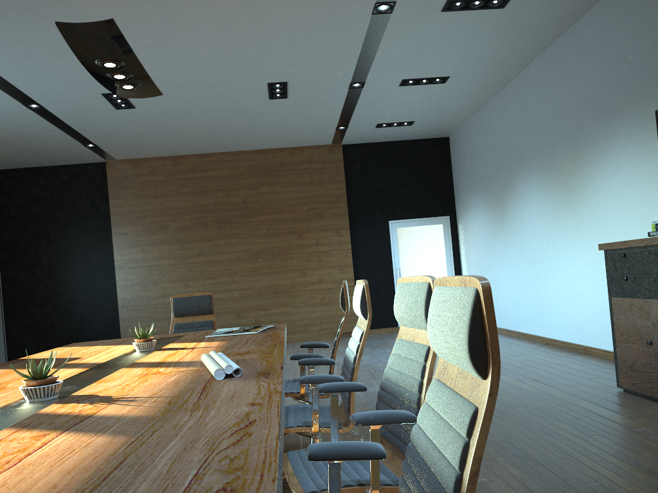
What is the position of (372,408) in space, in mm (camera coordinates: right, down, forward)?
(372, 1167, 4888)

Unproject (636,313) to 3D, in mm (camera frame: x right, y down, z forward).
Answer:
(2381, 316, 4408)

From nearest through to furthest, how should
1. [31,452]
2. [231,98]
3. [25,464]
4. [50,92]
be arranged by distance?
[25,464] < [31,452] < [50,92] < [231,98]

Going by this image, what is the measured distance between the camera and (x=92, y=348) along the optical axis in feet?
13.3

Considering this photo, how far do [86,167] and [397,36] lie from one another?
693cm

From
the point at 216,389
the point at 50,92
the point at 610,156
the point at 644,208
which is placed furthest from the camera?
the point at 50,92

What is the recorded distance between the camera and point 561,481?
115 inches

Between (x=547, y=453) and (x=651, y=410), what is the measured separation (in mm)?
1238

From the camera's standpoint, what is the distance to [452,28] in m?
6.13

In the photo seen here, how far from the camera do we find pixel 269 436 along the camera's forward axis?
4.25 feet

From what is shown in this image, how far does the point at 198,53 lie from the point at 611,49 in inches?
168

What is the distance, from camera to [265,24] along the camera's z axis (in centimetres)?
563

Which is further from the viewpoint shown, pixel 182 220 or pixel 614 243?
pixel 182 220

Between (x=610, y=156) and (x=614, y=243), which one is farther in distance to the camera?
(x=610, y=156)

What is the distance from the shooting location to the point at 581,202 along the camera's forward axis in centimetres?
648

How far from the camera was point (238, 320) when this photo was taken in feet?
35.1

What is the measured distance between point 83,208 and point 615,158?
29.3 feet

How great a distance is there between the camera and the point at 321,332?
35.5 feet

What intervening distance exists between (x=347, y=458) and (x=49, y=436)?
2.57 feet

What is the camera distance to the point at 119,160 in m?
10.6

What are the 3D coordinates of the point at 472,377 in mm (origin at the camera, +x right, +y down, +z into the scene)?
(305, 222, 1209)

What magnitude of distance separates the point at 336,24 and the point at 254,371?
15.0ft

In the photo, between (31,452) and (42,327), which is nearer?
(31,452)
